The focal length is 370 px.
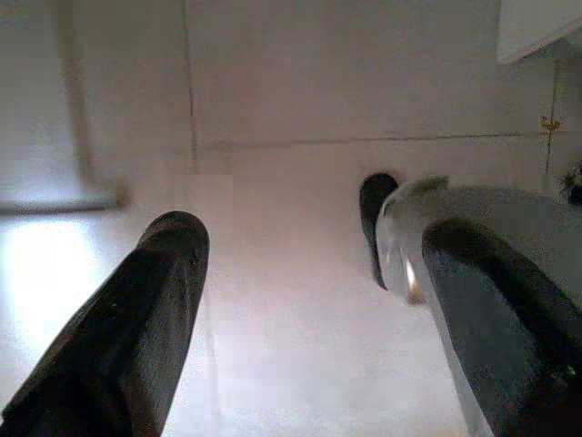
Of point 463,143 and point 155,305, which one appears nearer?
point 155,305

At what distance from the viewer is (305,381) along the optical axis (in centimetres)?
66.7

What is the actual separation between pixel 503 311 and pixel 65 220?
70.3 cm

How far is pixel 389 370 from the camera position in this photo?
2.155 feet

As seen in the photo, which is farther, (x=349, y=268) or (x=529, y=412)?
(x=349, y=268)

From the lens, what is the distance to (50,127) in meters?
0.605

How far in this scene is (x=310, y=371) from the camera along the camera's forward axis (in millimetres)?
663

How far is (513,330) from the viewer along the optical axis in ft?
0.216

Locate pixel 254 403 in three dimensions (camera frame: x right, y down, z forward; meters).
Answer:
(-0.075, 0.344, 0.680)

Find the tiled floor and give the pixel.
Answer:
(291, 92)

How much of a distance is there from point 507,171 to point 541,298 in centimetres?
62.5

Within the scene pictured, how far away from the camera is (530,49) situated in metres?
0.491

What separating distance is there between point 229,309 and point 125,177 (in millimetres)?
284

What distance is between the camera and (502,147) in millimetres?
599

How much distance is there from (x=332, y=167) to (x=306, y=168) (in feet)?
0.141

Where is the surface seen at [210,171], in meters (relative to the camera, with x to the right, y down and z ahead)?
(-0.139, -0.074, 0.612)

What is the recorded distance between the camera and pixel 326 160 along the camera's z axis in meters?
0.604

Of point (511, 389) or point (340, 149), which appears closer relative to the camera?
point (511, 389)
